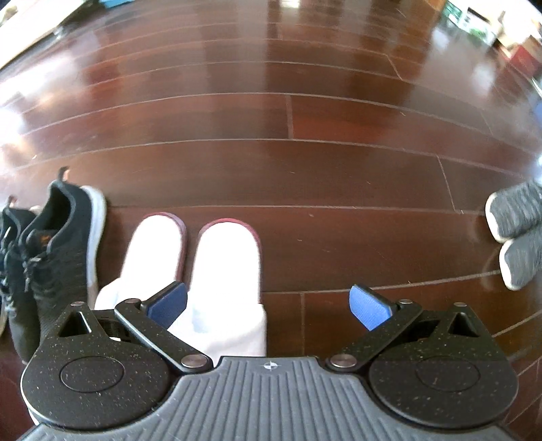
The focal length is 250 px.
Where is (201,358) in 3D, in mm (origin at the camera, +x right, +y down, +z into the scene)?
(-20, 36, 64)

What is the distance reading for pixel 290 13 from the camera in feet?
1.996

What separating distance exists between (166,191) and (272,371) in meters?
0.378

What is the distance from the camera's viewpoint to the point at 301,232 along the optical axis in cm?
37.1

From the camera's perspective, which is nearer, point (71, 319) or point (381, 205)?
point (71, 319)

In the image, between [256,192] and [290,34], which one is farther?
[290,34]

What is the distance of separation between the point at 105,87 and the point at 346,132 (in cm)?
58.9

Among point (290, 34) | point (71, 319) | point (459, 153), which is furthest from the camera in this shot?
point (290, 34)

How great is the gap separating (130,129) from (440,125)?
0.688m

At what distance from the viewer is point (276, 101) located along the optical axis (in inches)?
17.76

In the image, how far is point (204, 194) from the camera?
0.382m

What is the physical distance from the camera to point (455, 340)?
0.198 feet

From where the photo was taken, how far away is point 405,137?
445 millimetres

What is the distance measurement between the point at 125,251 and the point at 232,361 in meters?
0.345

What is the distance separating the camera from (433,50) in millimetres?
619

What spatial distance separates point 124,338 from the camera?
80mm

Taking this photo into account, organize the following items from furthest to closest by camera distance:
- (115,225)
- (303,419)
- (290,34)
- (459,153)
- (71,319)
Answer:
1. (290,34)
2. (459,153)
3. (115,225)
4. (71,319)
5. (303,419)

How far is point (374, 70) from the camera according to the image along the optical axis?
516 millimetres

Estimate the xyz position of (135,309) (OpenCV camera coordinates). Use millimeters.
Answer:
(-53, 30, 84)

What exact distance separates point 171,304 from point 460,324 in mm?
127

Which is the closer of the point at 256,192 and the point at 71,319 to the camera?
the point at 71,319

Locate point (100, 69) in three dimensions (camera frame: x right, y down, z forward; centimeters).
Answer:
(-49.3, -46.3, 48.8)

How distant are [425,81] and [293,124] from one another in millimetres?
466
